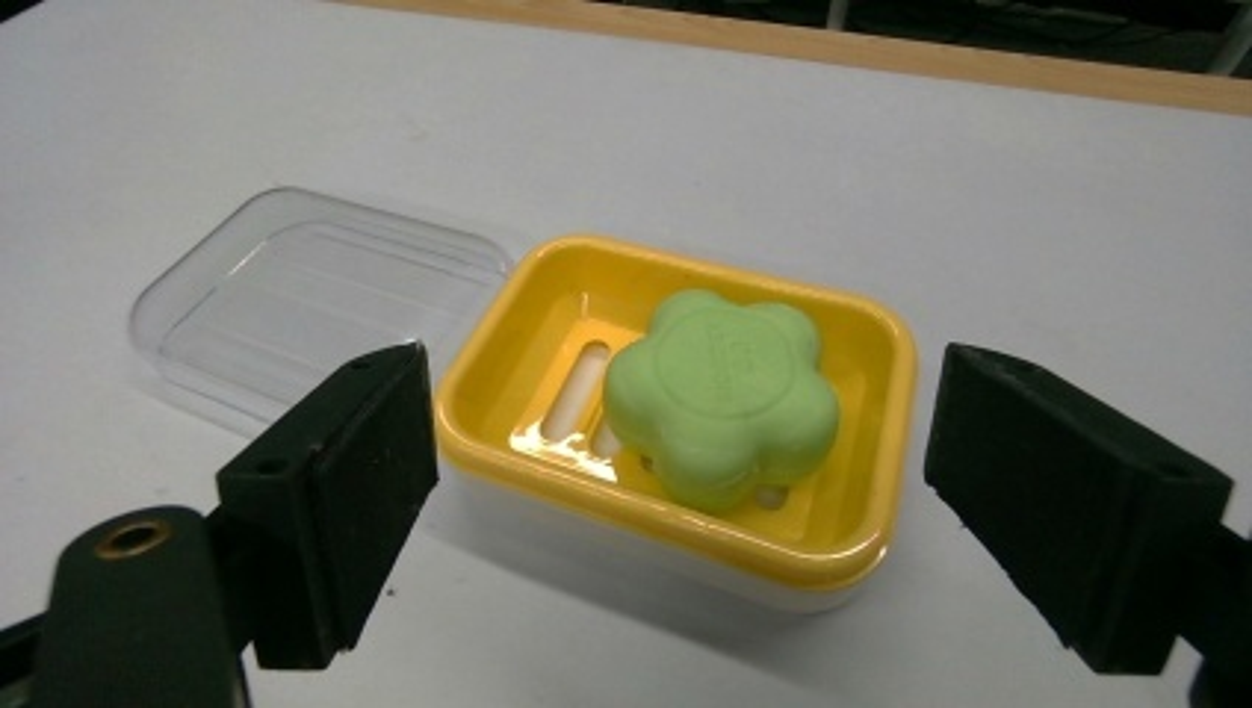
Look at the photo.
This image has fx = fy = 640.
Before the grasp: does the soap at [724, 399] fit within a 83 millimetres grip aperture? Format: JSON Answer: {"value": true}
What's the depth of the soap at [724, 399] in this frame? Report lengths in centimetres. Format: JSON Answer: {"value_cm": 16.6}
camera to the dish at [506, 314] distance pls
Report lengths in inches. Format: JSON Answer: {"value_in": 8.1}
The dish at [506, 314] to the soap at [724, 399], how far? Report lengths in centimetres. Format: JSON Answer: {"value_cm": 7.9}
